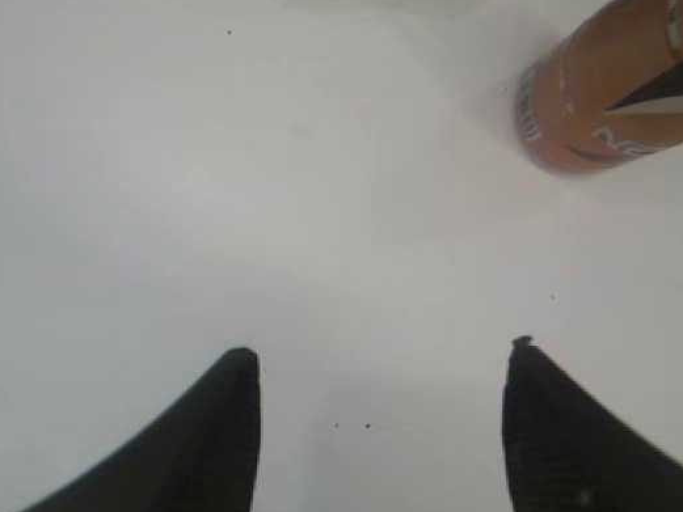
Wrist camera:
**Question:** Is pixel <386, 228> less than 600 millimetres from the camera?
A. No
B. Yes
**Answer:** B. Yes

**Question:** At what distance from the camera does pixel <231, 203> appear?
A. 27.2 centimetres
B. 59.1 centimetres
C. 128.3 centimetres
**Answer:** A. 27.2 centimetres

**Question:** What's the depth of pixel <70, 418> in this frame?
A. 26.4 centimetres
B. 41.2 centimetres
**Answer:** A. 26.4 centimetres

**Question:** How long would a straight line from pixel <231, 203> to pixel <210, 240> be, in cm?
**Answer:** 1.8 centimetres.

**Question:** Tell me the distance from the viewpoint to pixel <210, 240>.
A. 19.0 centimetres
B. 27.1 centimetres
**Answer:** B. 27.1 centimetres

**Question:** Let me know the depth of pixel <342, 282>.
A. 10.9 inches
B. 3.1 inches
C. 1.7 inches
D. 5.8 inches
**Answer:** A. 10.9 inches

